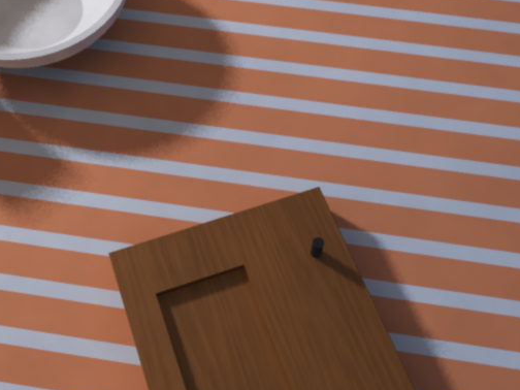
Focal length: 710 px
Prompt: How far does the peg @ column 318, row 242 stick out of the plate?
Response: Approx. 13 mm.

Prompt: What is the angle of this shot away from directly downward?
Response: Approx. 29°.

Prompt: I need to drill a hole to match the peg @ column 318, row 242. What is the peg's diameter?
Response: Approx. 6 mm.

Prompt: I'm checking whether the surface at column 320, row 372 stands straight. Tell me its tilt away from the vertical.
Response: Approx. 90°.

